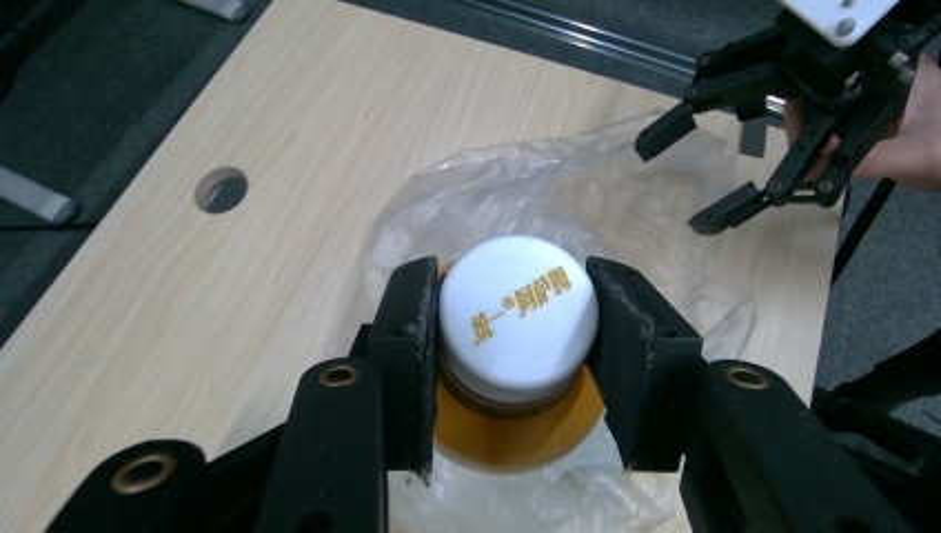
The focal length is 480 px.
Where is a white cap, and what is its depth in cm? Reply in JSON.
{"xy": [518, 307], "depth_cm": 9.0}
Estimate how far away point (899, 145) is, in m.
0.262
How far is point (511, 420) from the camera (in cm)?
9.7
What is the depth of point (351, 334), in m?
0.381
